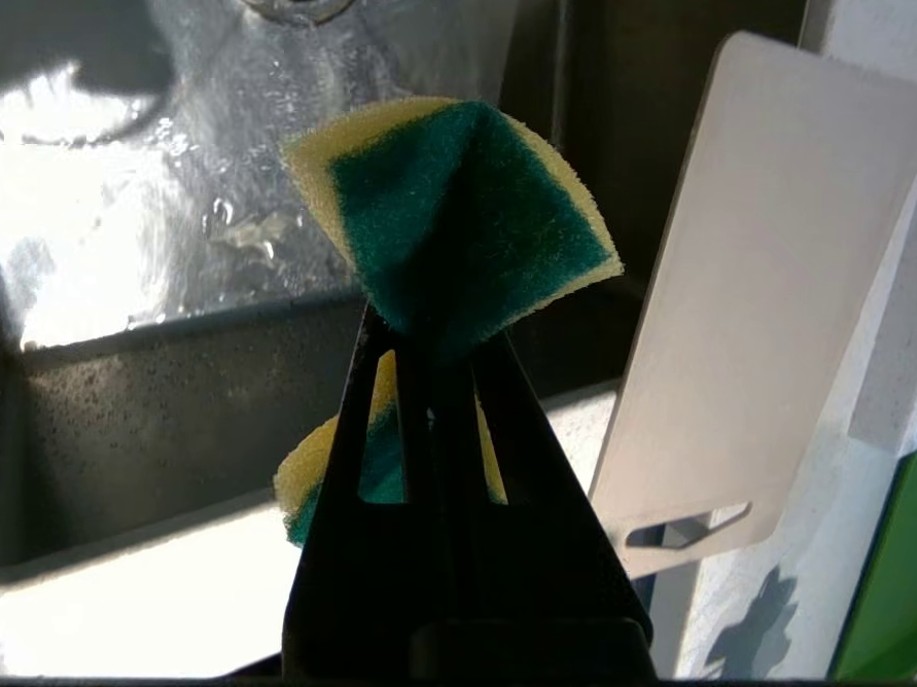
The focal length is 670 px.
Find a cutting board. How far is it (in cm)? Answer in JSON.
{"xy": [812, 128], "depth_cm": 40.9}
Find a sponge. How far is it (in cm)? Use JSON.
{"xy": [451, 205], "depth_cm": 9.9}
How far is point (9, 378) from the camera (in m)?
0.435
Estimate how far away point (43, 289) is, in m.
0.447
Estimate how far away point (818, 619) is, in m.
0.709
